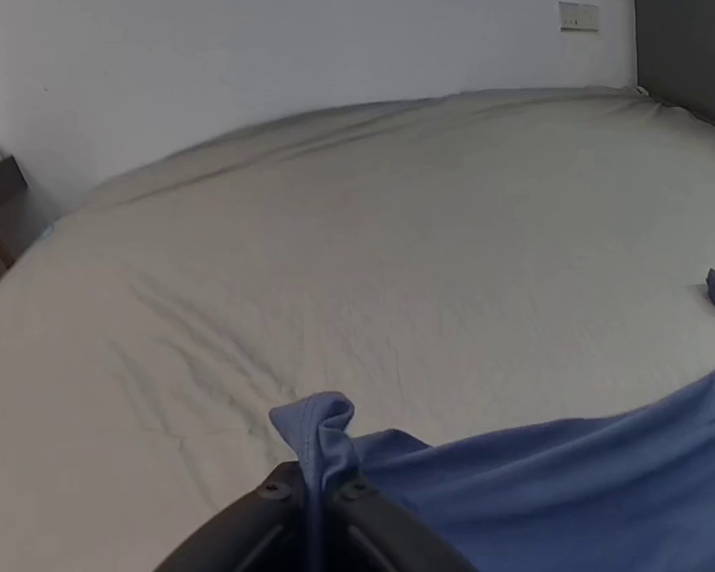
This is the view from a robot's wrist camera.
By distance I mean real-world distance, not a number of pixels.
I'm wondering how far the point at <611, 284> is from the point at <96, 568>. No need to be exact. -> 52 cm
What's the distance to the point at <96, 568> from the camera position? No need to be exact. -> 18 cm
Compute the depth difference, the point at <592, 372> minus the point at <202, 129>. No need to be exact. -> -78 cm
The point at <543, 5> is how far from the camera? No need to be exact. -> 92 cm
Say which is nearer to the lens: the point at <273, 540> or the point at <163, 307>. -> the point at <273, 540>
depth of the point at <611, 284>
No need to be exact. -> 34 cm
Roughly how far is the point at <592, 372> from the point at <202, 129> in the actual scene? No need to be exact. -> 116 cm
